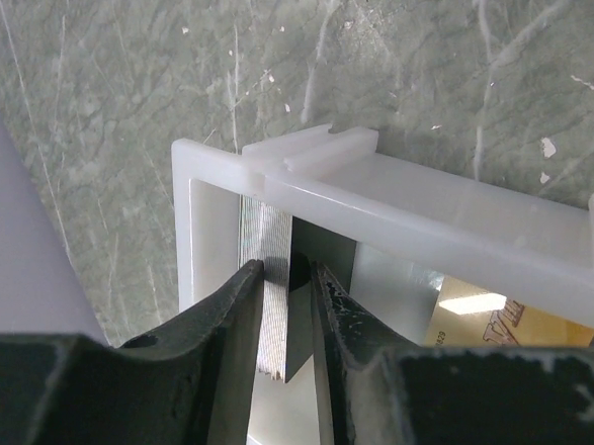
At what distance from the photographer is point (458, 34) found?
13.9 cm

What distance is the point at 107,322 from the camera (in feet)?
1.268

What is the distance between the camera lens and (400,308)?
0.184 meters

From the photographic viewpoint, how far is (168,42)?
0.220 metres

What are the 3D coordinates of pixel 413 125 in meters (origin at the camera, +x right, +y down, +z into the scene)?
(0.047, -0.039, 0.159)

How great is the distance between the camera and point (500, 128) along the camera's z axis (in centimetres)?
14.2

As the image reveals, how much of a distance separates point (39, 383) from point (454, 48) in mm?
155

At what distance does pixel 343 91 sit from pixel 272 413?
0.453ft

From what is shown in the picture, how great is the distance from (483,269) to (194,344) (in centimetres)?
6.1

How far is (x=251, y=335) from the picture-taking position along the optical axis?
12.2cm

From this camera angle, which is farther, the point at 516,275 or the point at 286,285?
the point at 286,285

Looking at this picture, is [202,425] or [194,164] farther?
[194,164]

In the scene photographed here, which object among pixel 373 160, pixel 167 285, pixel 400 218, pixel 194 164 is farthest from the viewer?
pixel 167 285

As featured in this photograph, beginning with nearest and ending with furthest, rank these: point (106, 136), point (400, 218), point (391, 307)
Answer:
point (400, 218) < point (391, 307) < point (106, 136)

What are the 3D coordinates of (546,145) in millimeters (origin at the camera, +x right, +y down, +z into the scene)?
(87, -27, 135)

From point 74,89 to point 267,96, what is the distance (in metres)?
0.177

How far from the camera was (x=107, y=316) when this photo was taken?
382 mm

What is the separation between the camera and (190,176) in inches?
4.83

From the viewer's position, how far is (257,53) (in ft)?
0.622

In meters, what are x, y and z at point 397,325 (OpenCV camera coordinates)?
(0.048, 0.049, 0.189)

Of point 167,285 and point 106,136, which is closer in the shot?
point 106,136

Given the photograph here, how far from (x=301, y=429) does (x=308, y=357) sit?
0.027 m

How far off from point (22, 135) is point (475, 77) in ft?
1.246
